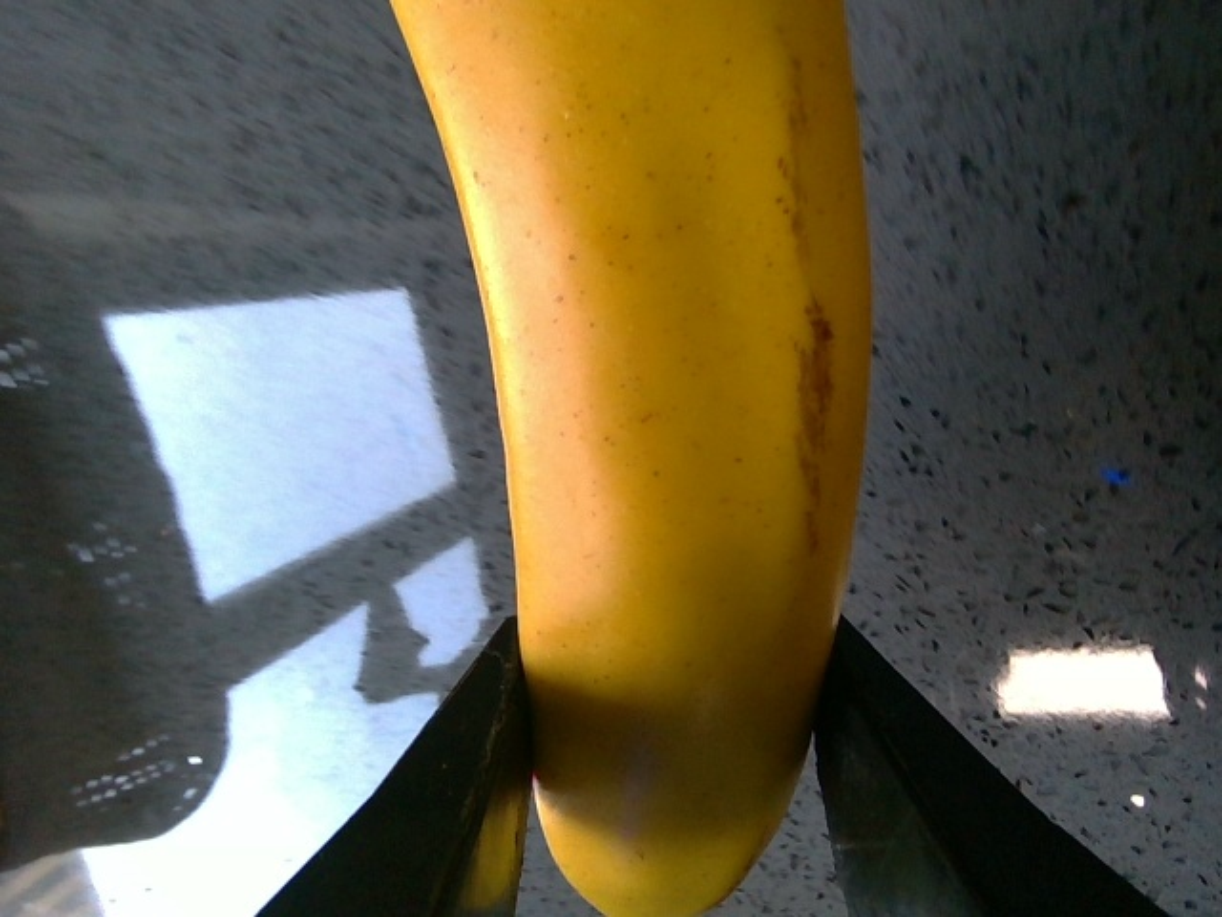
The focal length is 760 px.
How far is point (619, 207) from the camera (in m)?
0.061
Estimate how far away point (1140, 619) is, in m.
0.130
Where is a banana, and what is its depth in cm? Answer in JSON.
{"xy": [655, 153], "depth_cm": 6.0}
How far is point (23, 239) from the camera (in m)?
0.199
